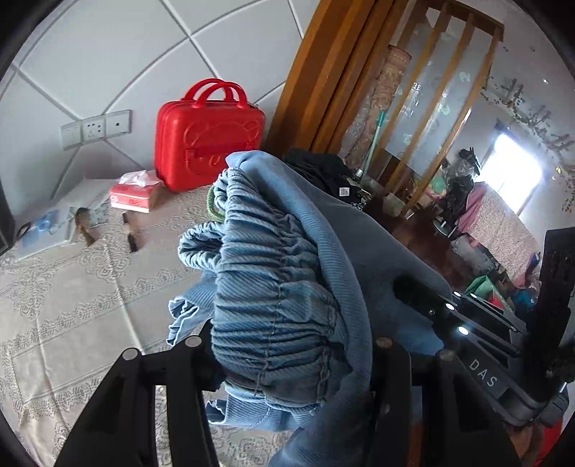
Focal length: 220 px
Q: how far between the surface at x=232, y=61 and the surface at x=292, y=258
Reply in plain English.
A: Going straight from the surface at x=232, y=61 to the surface at x=292, y=258 covers 0.864 meters.
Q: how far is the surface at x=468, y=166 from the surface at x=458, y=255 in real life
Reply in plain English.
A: A string stretched from the surface at x=458, y=255 to the surface at x=468, y=166 would measure 1.553 meters.
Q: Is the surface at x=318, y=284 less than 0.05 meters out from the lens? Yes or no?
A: no
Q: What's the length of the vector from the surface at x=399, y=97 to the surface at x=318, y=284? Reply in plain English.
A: The real-world distance between the surface at x=399, y=97 and the surface at x=318, y=284 is approximately 1.673 meters.
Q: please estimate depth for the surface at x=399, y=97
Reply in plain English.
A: The camera is separated from the surface at x=399, y=97 by 1.152 meters.
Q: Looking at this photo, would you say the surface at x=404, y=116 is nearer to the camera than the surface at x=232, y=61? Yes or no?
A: no
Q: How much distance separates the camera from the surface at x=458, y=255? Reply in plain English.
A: Measured from the camera, the surface at x=458, y=255 is 2.920 meters away.
